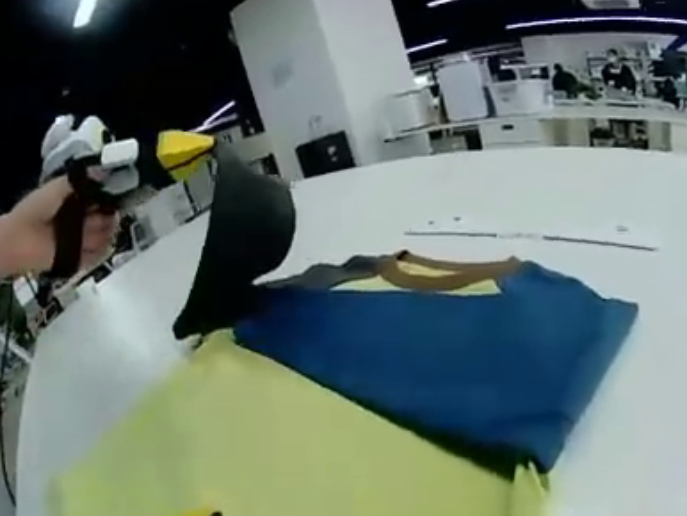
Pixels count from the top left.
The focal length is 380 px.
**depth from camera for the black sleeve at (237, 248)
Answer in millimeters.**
319 mm

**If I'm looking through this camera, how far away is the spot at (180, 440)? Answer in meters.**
0.231 m

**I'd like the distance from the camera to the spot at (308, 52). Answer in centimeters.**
254.8 cm

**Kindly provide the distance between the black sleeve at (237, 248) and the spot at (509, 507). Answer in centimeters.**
28.0 cm

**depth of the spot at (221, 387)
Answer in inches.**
10.8 in

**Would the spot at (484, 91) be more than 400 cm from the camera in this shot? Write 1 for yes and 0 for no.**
0

